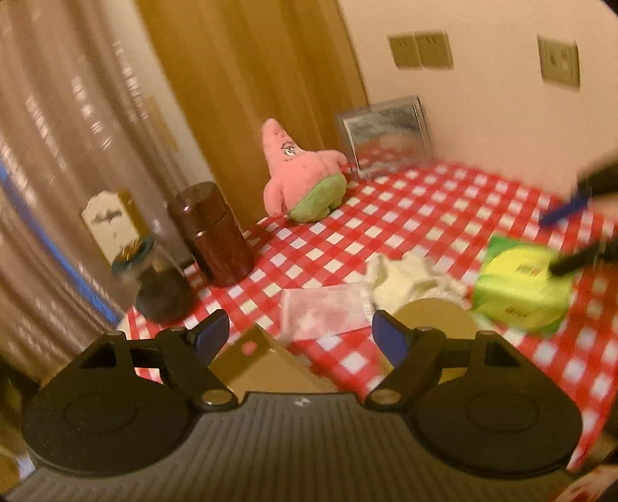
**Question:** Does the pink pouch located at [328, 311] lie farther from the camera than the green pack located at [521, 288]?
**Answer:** yes

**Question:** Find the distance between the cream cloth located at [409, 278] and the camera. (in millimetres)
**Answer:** roughly 391 millimetres

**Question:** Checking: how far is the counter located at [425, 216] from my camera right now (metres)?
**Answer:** roughly 0.547 metres

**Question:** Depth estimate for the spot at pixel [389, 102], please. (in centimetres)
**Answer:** roughly 70.6 centimetres

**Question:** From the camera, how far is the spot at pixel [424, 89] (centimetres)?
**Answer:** roughly 58.8 centimetres

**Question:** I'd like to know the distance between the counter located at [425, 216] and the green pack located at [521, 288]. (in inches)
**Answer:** roughly 11.8 inches

